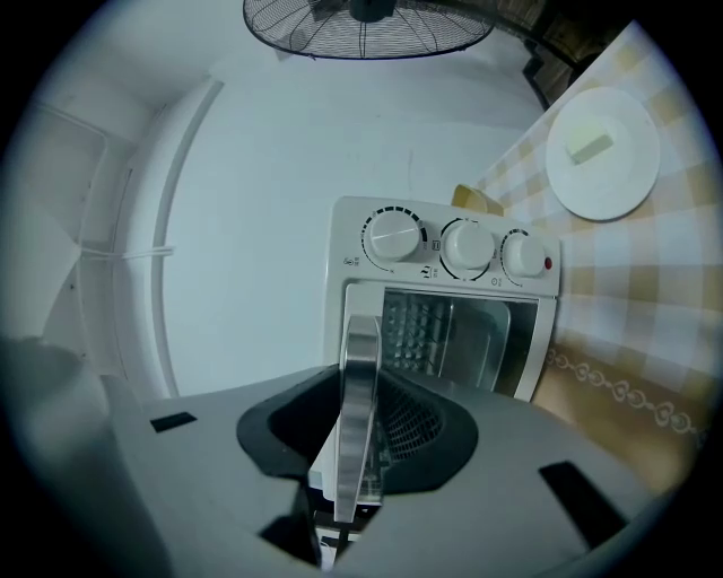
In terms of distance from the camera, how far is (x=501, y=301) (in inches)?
5.84

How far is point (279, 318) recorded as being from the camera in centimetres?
54.8

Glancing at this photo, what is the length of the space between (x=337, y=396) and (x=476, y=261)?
0.466ft

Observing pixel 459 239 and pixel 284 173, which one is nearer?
pixel 459 239

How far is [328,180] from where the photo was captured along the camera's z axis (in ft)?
1.70

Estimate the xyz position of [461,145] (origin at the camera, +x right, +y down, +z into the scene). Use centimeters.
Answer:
(36.6, -50.7, 46.7)

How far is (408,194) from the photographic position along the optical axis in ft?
1.63

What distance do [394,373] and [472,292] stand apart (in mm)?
100

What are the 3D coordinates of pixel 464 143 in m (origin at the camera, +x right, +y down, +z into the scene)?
(0.382, -0.516, 0.465)

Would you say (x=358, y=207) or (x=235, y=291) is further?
(x=235, y=291)

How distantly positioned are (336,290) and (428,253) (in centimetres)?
8.3

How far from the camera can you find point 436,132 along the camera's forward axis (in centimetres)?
47.4

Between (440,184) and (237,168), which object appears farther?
(237,168)

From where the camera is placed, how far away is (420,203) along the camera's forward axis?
0.446 feet

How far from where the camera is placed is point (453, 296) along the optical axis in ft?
0.47

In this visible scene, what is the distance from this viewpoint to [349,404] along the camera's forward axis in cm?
9.7

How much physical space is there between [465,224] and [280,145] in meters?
0.76

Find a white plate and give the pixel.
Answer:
(601,152)
